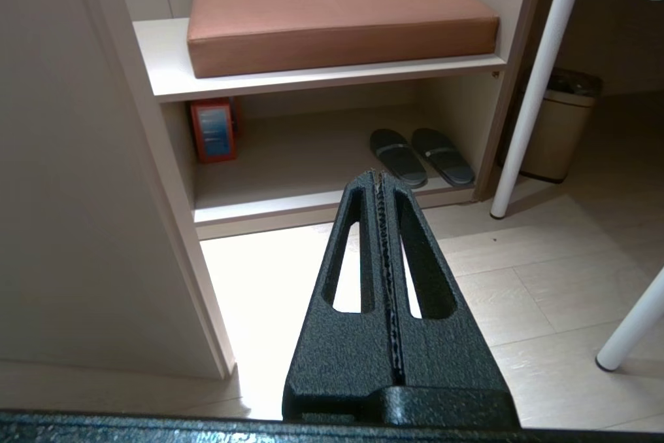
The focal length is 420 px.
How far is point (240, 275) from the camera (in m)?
1.044
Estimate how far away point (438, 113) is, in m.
1.368
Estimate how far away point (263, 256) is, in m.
1.084
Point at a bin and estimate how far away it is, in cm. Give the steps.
Location: (572, 91)
Edges: (542, 180), (579, 72)
Size in pixels = √((579 - 542)² + (180 - 72)²) = 114 px
True size ≈ 33.1 cm
Distance = focal length · true size / size in pixels = 420 · 33.1 / 114 = 121.9 cm
